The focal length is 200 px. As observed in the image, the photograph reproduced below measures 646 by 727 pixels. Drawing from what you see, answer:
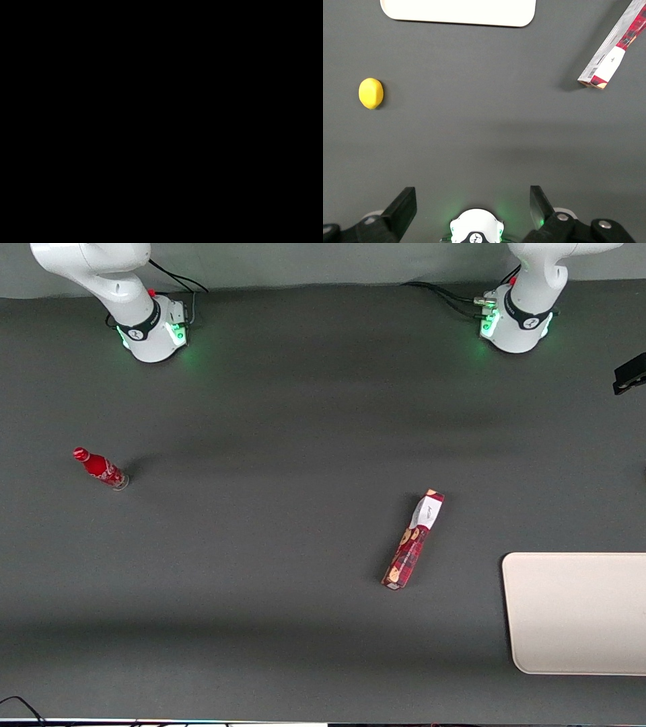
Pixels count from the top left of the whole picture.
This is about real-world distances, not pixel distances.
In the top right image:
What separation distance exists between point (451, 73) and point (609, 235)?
0.502 meters

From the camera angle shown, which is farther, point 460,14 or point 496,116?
point 496,116

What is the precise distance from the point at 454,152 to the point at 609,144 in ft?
1.521

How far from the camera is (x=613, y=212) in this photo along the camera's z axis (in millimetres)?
642

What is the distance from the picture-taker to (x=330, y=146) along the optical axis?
1.957ft

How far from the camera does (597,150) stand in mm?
580

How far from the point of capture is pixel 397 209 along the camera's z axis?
11.9 cm

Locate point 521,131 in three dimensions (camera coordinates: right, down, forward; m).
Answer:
(0.104, 0.021, 0.570)

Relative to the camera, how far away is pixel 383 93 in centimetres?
54.5

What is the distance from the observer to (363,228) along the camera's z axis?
98mm

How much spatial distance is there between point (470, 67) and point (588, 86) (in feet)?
1.045

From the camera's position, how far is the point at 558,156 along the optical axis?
1.932 feet

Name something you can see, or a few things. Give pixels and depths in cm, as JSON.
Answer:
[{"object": "tray", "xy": [459, 13], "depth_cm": 48.3}, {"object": "lemon", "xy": [371, 93], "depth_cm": 51.2}, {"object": "red cookie box", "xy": [618, 48], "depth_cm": 43.4}]

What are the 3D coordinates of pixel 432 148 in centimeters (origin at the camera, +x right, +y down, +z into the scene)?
(-16.2, 7.4, 59.3)

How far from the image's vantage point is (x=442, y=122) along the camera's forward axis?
22.54 inches

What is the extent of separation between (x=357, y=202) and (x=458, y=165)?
0.385 metres

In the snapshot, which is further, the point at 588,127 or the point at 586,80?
the point at 588,127

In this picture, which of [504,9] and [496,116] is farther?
[496,116]
